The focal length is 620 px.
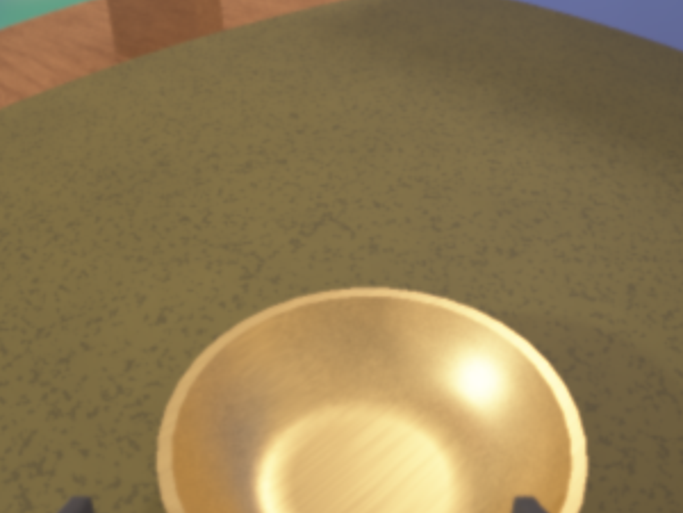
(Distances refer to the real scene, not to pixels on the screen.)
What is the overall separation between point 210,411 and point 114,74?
0.304 m

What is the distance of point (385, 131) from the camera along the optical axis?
28.5 centimetres

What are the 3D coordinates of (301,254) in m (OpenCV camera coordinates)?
(-0.014, -0.001, 0.208)

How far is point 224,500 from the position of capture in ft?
0.397

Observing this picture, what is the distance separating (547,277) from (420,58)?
0.219 metres

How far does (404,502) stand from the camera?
0.128 metres

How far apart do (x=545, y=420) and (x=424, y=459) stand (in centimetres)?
3.0

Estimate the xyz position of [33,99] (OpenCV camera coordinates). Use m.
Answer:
(-0.192, -0.101, 0.345)

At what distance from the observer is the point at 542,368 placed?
134 millimetres

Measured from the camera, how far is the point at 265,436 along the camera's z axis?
141 mm

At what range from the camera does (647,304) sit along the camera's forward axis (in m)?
0.186

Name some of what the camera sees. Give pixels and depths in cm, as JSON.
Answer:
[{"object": "bowl", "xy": [367, 461], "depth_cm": 13.7}]

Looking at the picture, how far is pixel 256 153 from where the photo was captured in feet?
0.880

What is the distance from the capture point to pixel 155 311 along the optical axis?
186 mm
